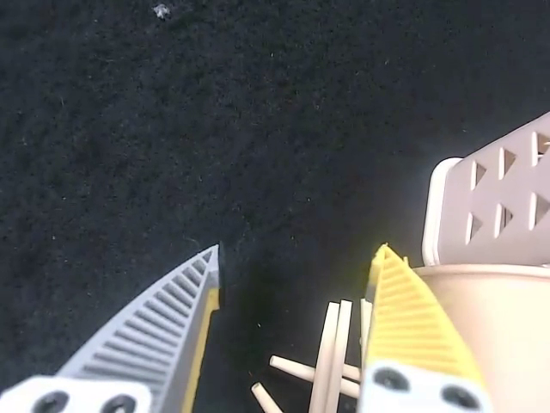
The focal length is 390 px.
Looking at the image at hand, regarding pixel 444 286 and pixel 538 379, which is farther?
pixel 444 286

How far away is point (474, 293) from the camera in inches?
5.15

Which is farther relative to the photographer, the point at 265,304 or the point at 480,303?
the point at 265,304

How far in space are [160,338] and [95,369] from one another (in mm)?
13

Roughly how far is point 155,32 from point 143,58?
0.64 inches

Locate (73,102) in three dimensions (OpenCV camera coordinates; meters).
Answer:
(-0.083, -0.043, 0.170)

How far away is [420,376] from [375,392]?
0.033 ft

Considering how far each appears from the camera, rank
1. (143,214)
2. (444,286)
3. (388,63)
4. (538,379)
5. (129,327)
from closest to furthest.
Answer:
(129,327), (538,379), (444,286), (143,214), (388,63)

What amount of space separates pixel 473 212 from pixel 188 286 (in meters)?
0.127

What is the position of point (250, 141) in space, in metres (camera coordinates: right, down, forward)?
(-0.007, -0.028, 0.186)

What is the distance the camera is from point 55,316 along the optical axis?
14.7 centimetres

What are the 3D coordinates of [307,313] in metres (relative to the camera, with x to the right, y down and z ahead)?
(0.018, 0.049, 0.170)

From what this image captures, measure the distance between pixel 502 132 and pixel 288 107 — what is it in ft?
0.418

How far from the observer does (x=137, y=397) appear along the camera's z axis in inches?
2.52

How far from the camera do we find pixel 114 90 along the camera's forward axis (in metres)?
0.176

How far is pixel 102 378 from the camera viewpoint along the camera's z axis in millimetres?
69

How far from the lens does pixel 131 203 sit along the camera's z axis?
0.165 m

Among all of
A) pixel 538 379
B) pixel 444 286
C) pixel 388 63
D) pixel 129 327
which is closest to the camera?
pixel 129 327

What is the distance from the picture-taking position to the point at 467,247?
0.160 m

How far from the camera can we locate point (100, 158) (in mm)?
167

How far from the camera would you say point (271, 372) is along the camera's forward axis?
6.31 inches

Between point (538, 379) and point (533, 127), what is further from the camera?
point (533, 127)

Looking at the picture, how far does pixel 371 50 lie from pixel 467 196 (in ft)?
0.325
